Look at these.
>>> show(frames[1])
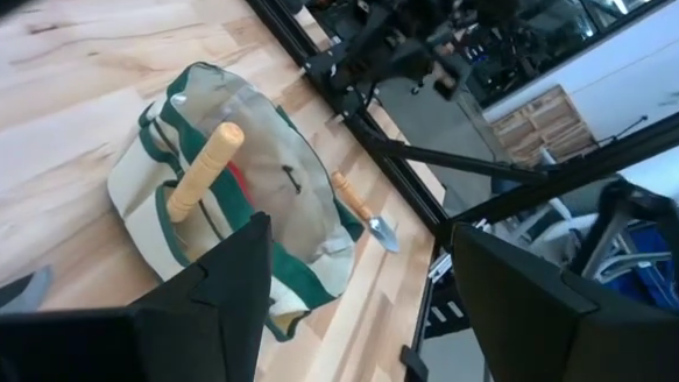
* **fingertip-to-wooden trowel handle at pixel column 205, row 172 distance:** 16cm
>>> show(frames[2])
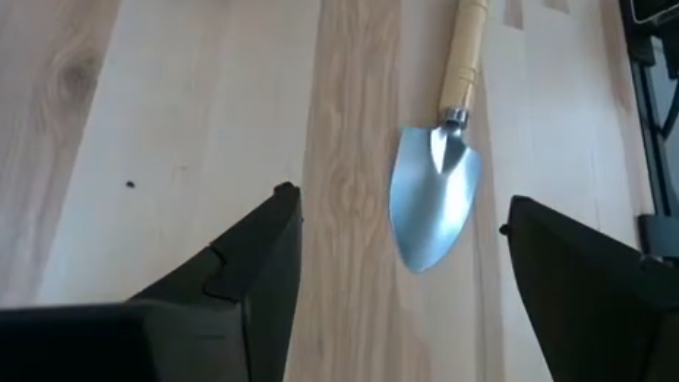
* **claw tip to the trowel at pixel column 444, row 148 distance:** 13cm
